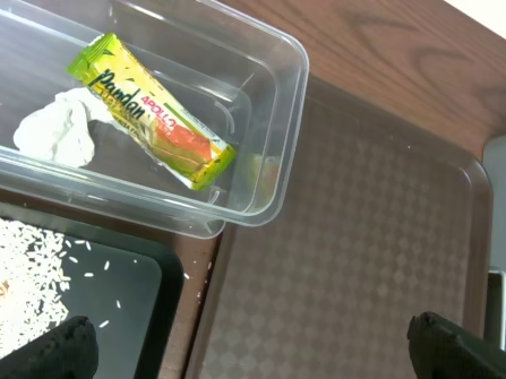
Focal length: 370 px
Input: Can u tell how long the snack wrapper at <176, 139> is
I need it in inches.
Output: 5.2 inches, roughly.
Input: What gripper opening do I need for the snack wrapper at <176, 139>? I need it in inches.
Output: Roughly 1.7 inches.
Input: Do you think the white tissue at <52, 137> or the black tray at <143, 283> is closer to the camera?
Output: The white tissue, it seems.
Input: What's the z-distance of the snack wrapper at <176, 139> from the camera? I need it in inches.
Output: Estimated at 11.7 inches.
